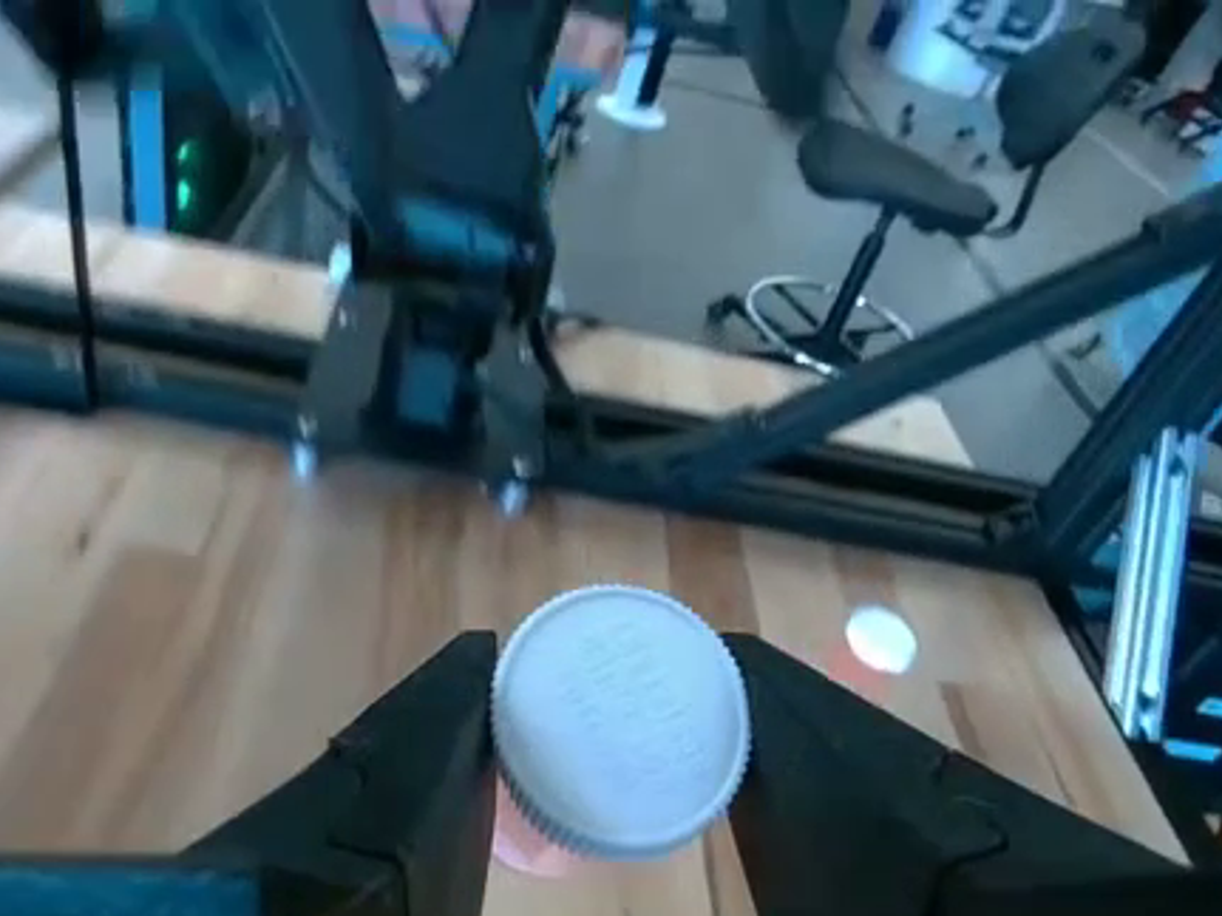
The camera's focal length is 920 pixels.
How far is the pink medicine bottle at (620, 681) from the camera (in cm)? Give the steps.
Actual size ~ 2.6 cm
Edges: (620, 585), (620, 857)
Size in the image = 857 - 585 = 272 px
Depth = focal length * actual size / size in the image = 920 * 2.6 / 272 = 8.8 cm
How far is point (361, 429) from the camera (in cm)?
46.4
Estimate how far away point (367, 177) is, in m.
0.364
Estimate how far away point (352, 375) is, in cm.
48.4
